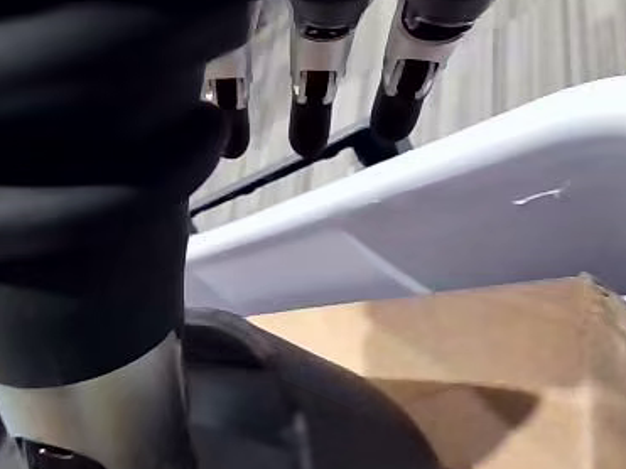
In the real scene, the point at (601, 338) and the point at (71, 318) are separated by 12 cm, point to point.
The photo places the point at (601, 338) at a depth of 13 cm.
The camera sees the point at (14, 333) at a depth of 6 cm.
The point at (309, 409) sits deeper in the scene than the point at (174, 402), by 3 cm.
